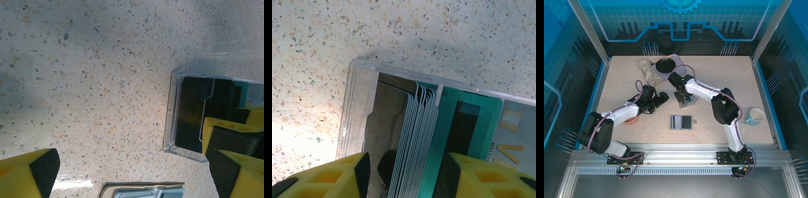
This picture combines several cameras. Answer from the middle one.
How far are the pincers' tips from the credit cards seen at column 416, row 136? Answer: 0.7 in
